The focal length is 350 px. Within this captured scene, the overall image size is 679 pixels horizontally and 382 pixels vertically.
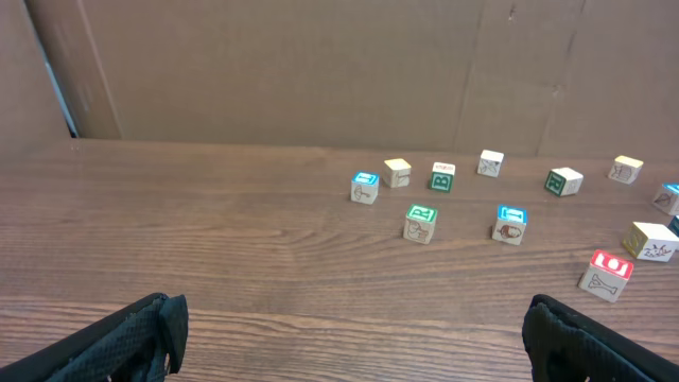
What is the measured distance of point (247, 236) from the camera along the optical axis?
39.7 cm

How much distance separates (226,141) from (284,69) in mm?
192

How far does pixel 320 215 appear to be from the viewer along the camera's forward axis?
434 millimetres

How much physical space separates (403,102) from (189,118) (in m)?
0.41

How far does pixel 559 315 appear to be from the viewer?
0.258 feet

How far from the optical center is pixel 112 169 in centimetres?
53.9

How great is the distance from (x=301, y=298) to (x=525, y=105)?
1.623ft

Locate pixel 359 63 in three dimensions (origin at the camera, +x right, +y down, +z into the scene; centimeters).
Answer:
(3.0, -21.4, 57.1)

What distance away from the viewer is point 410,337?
281 mm

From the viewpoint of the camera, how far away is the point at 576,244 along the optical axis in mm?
390

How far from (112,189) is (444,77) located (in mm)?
533

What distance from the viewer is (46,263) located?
1.159 ft

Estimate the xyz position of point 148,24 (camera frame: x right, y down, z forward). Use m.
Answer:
(-0.331, -0.286, 0.584)

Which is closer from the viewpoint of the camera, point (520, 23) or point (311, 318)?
point (311, 318)

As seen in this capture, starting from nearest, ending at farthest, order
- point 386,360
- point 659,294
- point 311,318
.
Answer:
1. point 386,360
2. point 311,318
3. point 659,294

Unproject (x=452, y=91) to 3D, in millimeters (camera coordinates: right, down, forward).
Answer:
(186, -168, 575)

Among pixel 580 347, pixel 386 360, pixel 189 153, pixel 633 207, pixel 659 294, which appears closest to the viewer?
pixel 580 347

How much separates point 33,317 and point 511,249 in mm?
465

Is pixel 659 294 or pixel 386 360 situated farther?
pixel 659 294

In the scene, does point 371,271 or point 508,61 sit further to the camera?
point 508,61

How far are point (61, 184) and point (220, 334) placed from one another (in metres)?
0.40

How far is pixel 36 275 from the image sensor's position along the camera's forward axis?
1.109 ft

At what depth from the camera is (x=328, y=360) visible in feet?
0.86
